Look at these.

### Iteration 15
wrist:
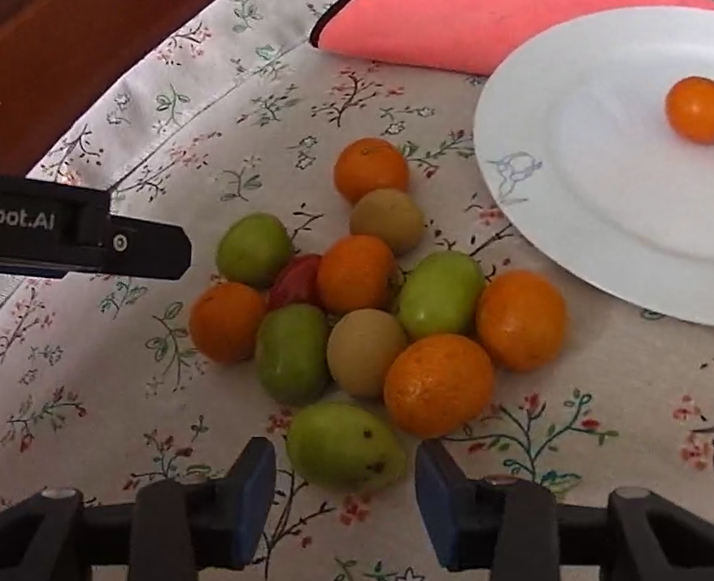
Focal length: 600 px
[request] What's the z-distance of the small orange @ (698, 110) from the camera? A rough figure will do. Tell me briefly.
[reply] Looks like 8 in.
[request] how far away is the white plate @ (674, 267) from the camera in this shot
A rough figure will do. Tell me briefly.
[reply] It's about 7 in away.
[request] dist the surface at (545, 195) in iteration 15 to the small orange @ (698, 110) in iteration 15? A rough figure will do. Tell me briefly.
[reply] Straight line: 3 in.
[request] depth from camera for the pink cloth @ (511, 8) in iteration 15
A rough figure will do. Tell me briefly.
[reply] About 12 in from the camera.

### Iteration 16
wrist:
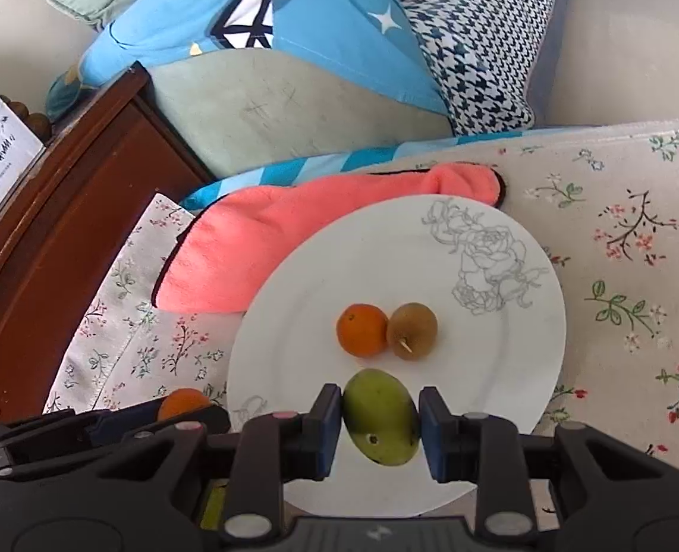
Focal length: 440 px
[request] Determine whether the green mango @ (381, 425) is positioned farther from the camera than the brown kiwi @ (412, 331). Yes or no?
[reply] No
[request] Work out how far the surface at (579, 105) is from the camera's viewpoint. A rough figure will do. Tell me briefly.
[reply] That's 30 in.
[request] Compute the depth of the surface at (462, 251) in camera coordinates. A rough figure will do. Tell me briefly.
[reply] About 10 in from the camera.
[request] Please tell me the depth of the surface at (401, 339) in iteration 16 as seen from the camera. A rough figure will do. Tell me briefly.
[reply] Depth: 9 in.
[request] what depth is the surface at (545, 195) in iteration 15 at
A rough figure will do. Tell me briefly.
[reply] That's 9 in.
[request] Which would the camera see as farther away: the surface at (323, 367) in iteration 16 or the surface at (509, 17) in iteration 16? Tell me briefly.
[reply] The surface at (509, 17) in iteration 16 is the farther one.
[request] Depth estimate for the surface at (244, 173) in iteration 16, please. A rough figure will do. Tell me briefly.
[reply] Approximately 19 in.
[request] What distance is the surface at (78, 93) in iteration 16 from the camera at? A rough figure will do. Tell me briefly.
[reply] Around 21 in.
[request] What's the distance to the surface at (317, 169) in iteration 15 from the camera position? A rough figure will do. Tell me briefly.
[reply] Around 12 in.
